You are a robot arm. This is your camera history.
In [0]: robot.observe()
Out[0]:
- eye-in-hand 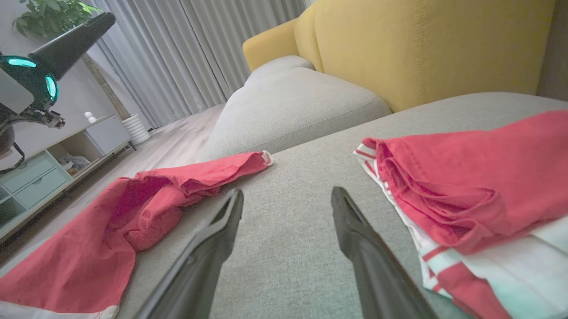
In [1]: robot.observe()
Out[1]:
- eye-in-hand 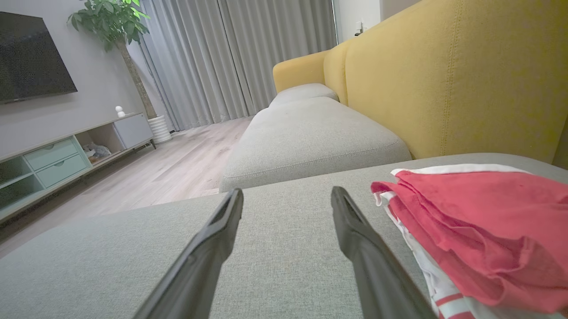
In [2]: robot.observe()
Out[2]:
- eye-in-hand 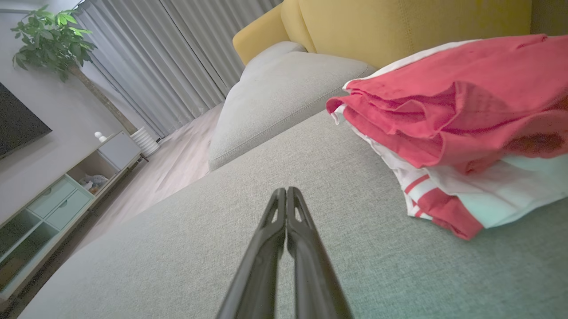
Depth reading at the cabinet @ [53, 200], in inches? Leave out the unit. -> 66
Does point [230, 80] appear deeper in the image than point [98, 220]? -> Yep.
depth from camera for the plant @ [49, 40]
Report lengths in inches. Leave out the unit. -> 85
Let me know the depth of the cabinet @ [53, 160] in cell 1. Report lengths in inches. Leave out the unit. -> 65
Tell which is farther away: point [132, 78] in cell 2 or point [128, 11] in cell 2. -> point [132, 78] in cell 2
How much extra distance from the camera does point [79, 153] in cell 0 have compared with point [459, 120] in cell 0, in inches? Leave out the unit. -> 75
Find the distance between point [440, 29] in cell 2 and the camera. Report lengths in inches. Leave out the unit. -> 17
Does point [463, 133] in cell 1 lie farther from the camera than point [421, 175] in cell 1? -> Yep.
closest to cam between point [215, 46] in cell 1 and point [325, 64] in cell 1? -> point [325, 64] in cell 1
